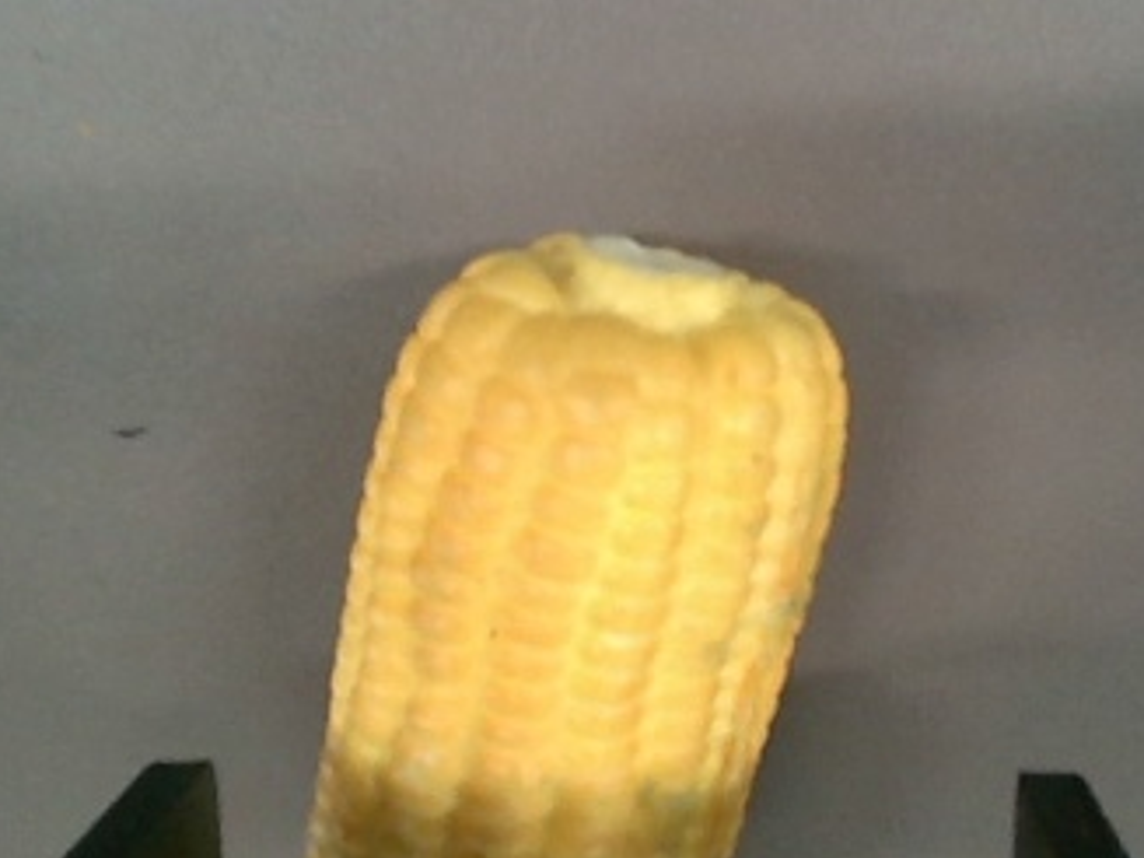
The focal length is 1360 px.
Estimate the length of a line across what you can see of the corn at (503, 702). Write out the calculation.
Real span: about 4.8 cm
Opposite edges: (335, 663), (757, 763)
Span in pixels = sqrt((757 - 335)^2 + (763 - 663)^2) = 434 px
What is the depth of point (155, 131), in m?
0.168
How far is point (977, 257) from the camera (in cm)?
17.2
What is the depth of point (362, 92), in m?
0.167
